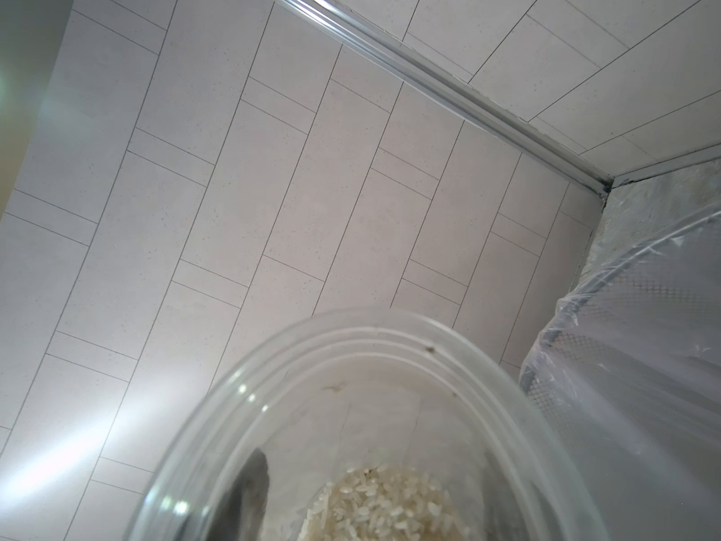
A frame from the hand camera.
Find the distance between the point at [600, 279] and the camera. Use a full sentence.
Looking through the camera, the point at [600, 279] is about 198 mm away.
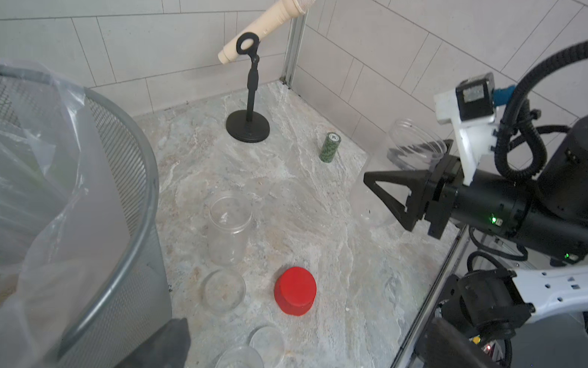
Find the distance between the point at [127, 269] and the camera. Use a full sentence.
Looking through the camera, the point at [127, 269] is about 138 mm away.
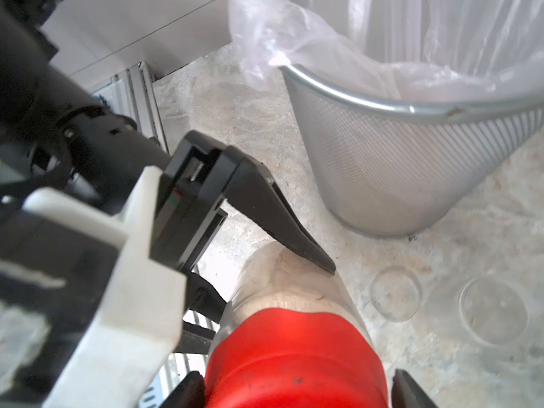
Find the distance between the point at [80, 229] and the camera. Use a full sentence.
Looking through the camera, the point at [80, 229] is about 78 mm away.
